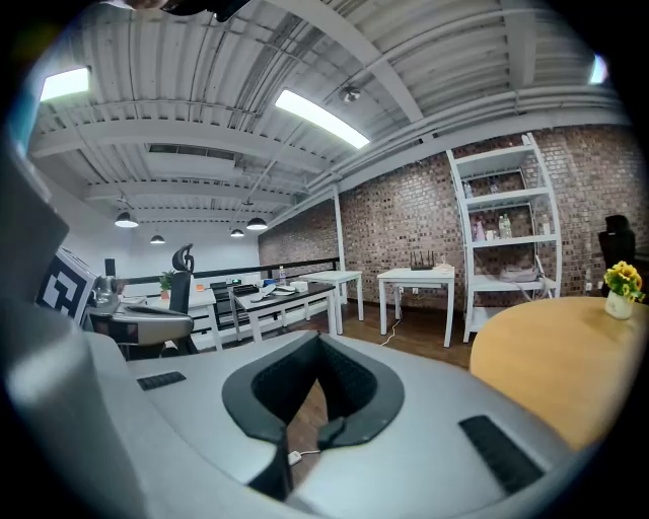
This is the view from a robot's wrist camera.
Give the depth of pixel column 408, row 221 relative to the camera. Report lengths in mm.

2151

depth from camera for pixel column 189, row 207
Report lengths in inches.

153.9

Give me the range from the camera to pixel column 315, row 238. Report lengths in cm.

385.4

